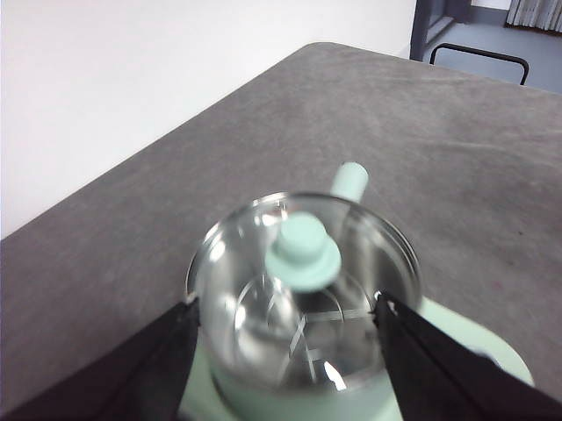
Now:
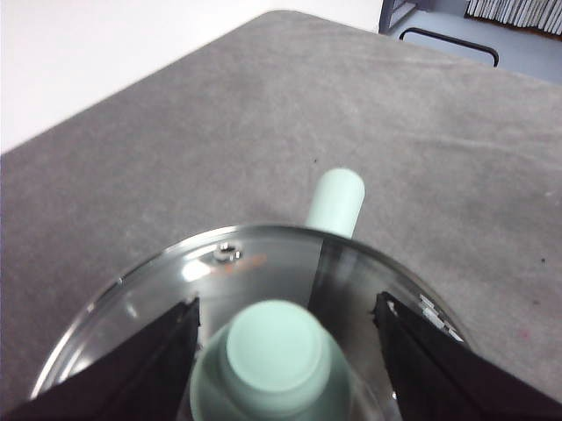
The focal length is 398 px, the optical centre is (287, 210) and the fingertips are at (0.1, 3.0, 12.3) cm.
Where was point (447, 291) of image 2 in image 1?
[440, 255]
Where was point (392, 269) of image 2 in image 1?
[376, 217]
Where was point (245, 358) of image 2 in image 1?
[289, 231]
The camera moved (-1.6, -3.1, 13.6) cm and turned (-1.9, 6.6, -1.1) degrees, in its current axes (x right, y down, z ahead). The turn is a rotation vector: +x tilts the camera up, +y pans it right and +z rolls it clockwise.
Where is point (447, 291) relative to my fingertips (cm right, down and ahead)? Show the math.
In image 1: (440, 255)
Lens distortion: small
Without the rotation = (440, 255) rotated by (1.9, -6.6, 1.1) degrees = (388, 243)
Disparity in x = 388 − 447 = -59 px
Pixels from centre = 388 − 287 = 101 px
Depth = (focal length × move right − pixels from centre × move ahead) / disparity = (398 × (-1.6) − 101 × 13.6) / (-59) = (-636.8 − 1373.6) / (-59) = -2010.4 / (-59) = 34.1 cm
Right of the camera = (x − centre x) × depth / focal length = (447 − 287) × 34.1 / 398 = 13.7 cm
Down from the camera = (y − centre y) × depth / focal length = (291 − 210) × 34.1 / 398 = 6.9 cm
From the fingertips = (right, down, depth) − fingertips = (13.7, 6.9, 34.1) − (0.1, 3.0, 12.3) = (13.6, 3.9, 21.8) cm
Would closing now pinch that exact spot? no
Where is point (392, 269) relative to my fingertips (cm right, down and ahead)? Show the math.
In image 1: (376, 217)
Lens distortion: small
Without the rotation = (376, 217) rotated by (1.9, -6.6, 1.1) degrees = (329, 205)
Disparity in y = 205 − 269 = -64 px
Pixels from centre = 205 − 210 = -5 px
Depth = (focal length × move down − pixels from centre × move ahead) / disparity = (398 × (-3.1) − (-5) × 13.6) / (-64) = (-1233.8 − (-68)) / (-64) = -1165.8 / (-64) = 18.2 cm
Right of the camera = (x − centre x) × depth / focal length = (392 − 287) × 18.2 / 398 = 4.8 cm
Down from the camera = (y − centre y) × depth / focal length = (269 − 210) × 18.2 / 398 = 2.7 cm
From the fingertips = (right, down, depth) − fingertips = (4.8, 2.7, 18.2) − (0.1, 3.0, 12.3) = (4.7, -0.3, 5.9) cm
Would closing now pinch that exact spot? no
